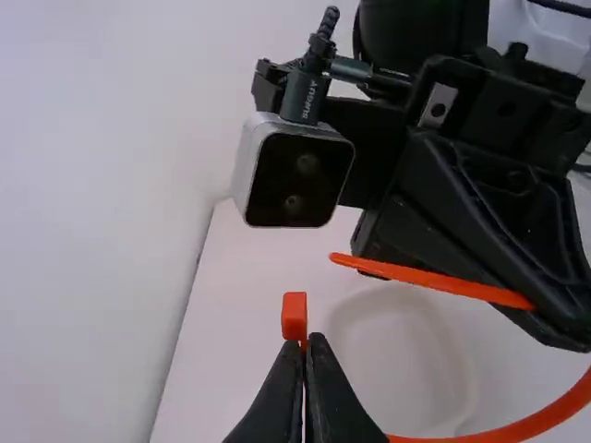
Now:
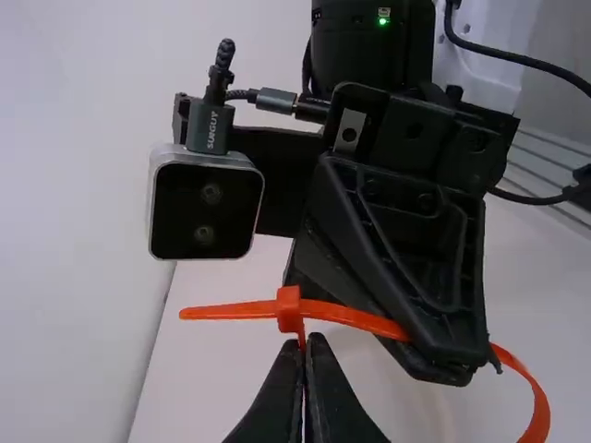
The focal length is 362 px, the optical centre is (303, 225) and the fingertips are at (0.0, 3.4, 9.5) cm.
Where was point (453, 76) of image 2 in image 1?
[513, 31]
